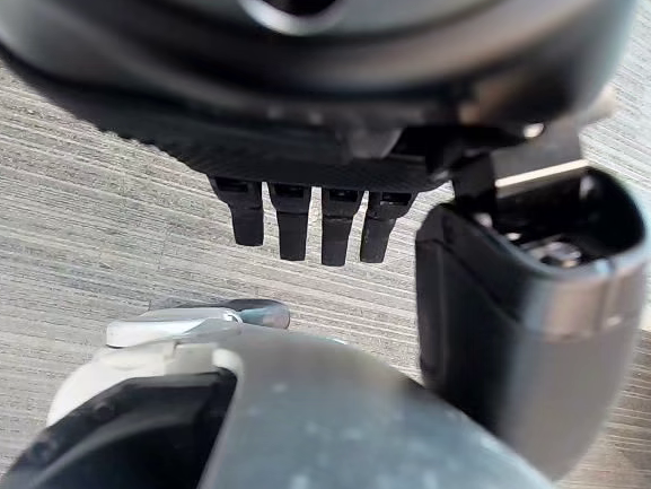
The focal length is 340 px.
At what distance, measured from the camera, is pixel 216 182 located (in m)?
0.116

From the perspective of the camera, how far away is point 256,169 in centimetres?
8.8

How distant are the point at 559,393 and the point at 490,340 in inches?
0.87

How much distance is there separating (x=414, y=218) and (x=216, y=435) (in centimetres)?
67.0

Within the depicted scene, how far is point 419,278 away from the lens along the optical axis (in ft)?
0.288

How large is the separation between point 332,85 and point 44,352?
71.1 centimetres

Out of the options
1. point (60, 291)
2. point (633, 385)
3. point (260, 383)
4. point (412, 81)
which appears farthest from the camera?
point (633, 385)

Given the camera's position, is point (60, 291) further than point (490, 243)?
Yes

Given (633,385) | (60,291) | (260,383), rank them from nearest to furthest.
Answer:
(260,383)
(60,291)
(633,385)

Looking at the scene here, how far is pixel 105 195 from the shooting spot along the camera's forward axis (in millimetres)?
595

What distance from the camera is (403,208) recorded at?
130mm

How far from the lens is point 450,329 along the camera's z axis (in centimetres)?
7.3

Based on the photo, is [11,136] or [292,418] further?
[11,136]

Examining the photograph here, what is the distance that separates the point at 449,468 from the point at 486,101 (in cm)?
6.0

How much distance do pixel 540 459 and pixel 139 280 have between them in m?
0.632

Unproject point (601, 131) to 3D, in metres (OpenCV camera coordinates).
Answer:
(0.698, -0.285, 0.839)

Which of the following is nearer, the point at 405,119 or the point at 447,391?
the point at 405,119

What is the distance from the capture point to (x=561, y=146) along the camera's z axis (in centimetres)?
6.1

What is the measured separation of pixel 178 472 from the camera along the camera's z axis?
0.067 m

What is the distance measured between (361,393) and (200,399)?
0.038 meters

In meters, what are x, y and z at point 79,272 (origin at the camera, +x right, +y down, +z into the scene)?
(-0.395, 0.047, 0.580)

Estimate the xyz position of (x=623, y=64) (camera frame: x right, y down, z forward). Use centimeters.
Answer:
(77.7, -46.9, 86.8)

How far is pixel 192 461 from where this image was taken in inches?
2.71
